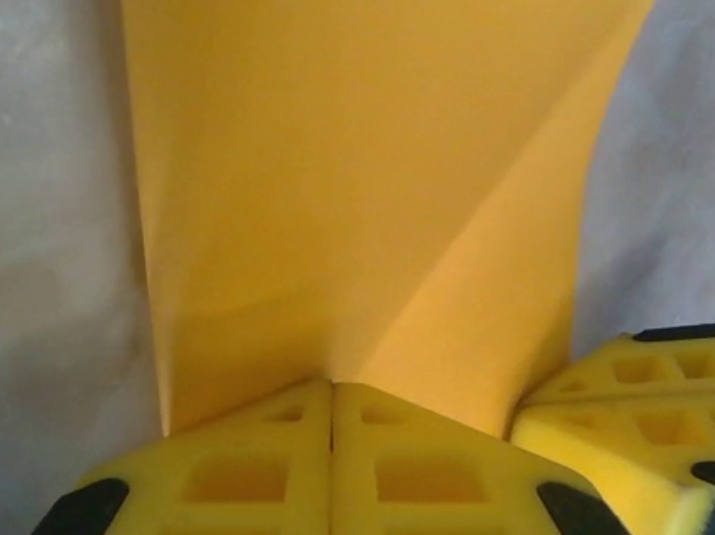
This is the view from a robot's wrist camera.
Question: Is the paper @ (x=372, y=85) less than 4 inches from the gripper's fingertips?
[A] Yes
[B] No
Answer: [A] Yes

